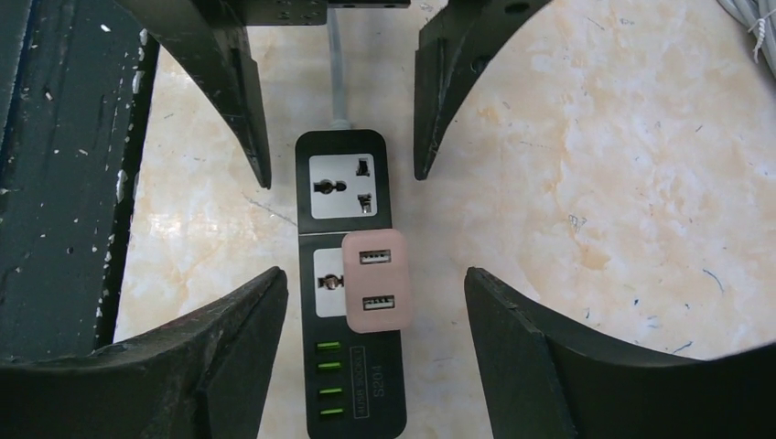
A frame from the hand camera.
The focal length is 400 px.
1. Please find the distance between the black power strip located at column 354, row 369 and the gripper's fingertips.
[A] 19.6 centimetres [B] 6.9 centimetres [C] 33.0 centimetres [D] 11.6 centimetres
B
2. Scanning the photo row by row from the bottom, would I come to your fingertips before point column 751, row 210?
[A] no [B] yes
B
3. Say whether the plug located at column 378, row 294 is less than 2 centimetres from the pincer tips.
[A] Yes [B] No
A
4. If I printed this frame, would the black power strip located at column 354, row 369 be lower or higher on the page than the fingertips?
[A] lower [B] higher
A
